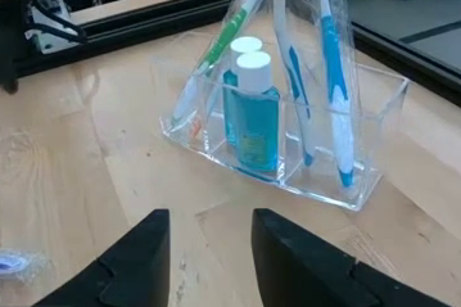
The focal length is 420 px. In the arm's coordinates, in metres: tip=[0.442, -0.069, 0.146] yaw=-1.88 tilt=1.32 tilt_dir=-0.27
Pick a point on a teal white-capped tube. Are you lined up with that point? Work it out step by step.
Teal white-capped tube: pixel (251, 113)
Spot straight below the gripper: below the image
Error right in the image ≈ 0.034 m
Error up in the image ≈ 0.173 m
Image right, in the arm's axes = (cos(yaw), sin(yaw)) = (cos(-1.88), sin(-1.88)) = (-0.304, -0.953)
Image up, in the arm's axes = (-sin(yaw), cos(yaw)) = (0.953, -0.304)
Move = error right * image right + error up * image up = 0.034 * (-0.304, -0.953) + 0.173 * (0.953, -0.304) = (0.155, -0.085) m
New position = tip + move = (0.442, -0.069) + (0.155, -0.085) = (0.597, -0.154) m
Distance to move = sqrt(0.155^2 + (-0.085)^2) = 0.177 m
Lined up (within 0.02 m)? 0.177 >= 0.02, so no
